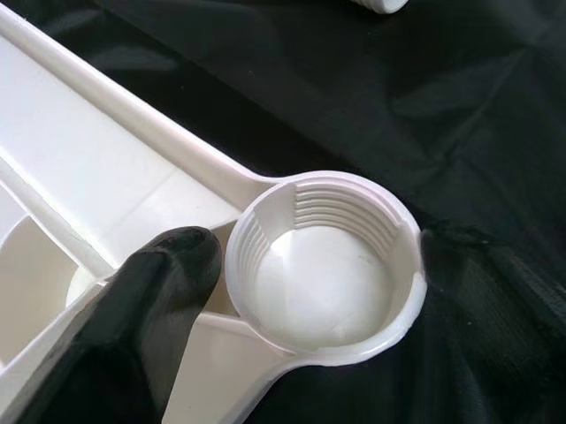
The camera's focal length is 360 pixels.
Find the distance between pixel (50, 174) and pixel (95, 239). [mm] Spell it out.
Forty-five millimetres
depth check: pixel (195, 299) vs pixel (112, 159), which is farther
Pixel (112, 159)
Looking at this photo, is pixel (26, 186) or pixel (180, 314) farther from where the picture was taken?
Pixel (26, 186)
